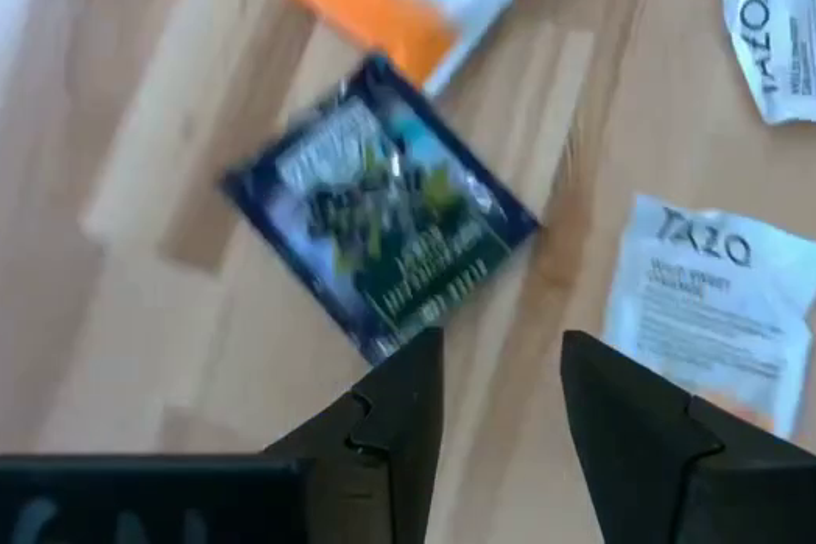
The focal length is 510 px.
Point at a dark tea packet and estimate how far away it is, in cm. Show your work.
Pixel: (380, 204)
Edges: (305, 116), (459, 300)
Size in pixels = √((459 − 305)² + (300 − 116)²) = 240 px
Real size ≈ 7.3 cm
Distance = focal length × real size / size in pixels = 510 × 7.3 / 240 = 15.5 cm
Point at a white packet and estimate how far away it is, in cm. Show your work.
Pixel: (724, 301)
Edges: (611, 287), (811, 339)
Size in pixels = √((811 − 611)² + (339 − 287)²) = 207 px
Real size ≈ 6.5 cm
Distance = focal length × real size / size in pixels = 510 × 6.5 / 207 = 16.0 cm
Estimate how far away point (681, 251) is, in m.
0.155
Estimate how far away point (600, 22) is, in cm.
16.5
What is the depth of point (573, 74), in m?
0.162
